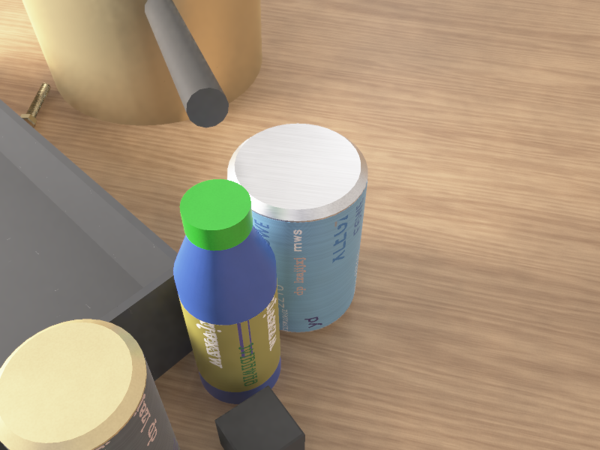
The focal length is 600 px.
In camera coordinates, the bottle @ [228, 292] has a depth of 0.27 m.
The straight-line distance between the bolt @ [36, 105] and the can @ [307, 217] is 0.33 m.
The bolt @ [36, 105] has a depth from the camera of 0.51 m.
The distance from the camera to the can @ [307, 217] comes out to 0.29 m.
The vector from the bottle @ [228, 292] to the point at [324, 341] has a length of 0.12 m.
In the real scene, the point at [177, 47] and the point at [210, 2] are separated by 0.12 m, point to point.
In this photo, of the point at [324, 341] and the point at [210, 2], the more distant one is the point at [210, 2].
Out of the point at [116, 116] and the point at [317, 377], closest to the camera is the point at [317, 377].
